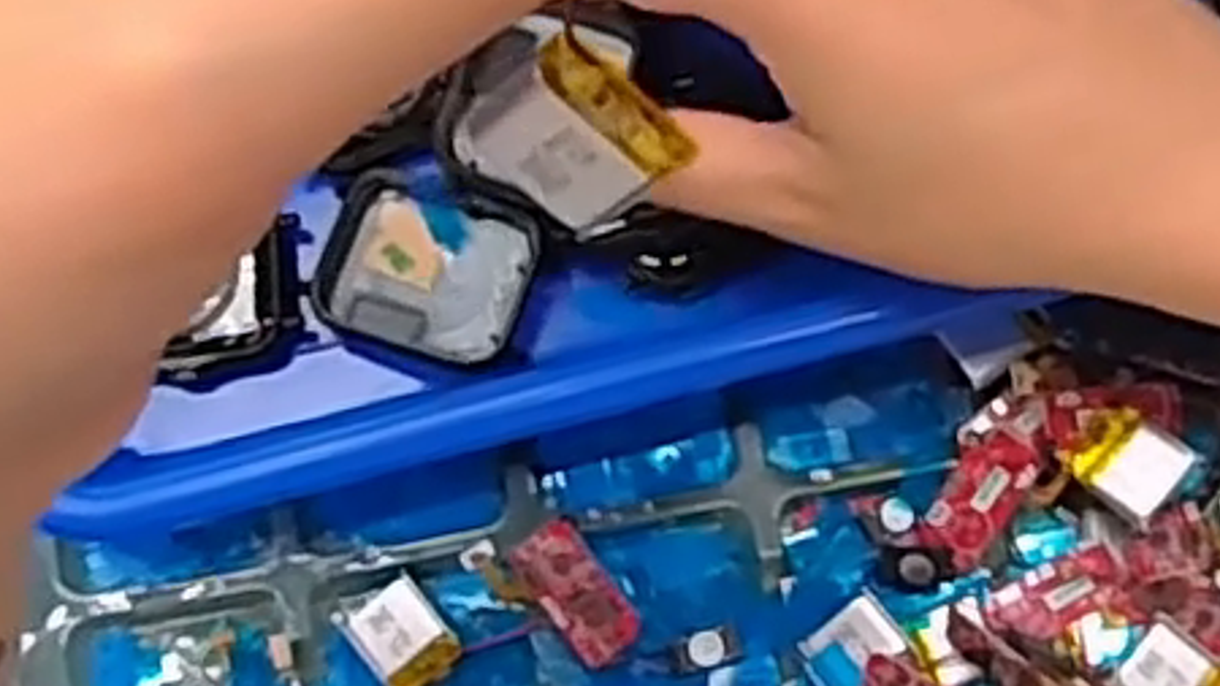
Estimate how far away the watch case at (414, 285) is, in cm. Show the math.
Endpoints: (324, 245), (527, 312)
Real span: about 4.4 cm
Span in pixels = sqrt((527 - 324)^2 + (312 - 245)^2) = 214 px
Focal length: about 1620 px
Depth = focal length * real span / span in pixels = 1620 * 4.4 / 214 = 33.3 cm
